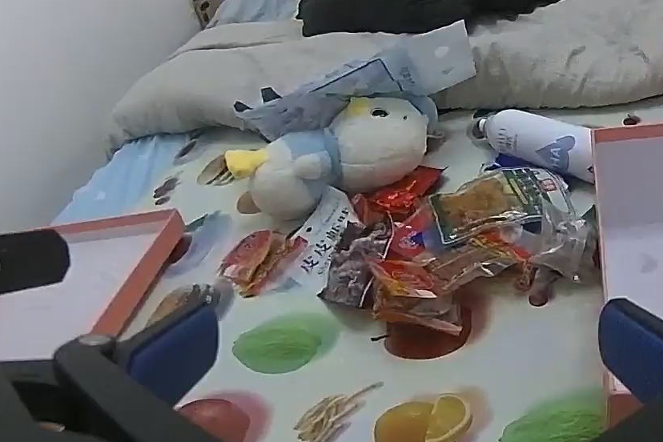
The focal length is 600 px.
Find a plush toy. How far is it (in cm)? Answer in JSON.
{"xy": [375, 142], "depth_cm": 69.6}
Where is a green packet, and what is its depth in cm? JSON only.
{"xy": [517, 193], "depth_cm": 63.9}
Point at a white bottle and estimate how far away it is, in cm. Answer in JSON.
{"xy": [548, 142], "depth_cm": 67.4}
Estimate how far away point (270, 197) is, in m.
0.690
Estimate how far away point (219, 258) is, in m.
0.700
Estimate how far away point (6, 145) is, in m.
1.225
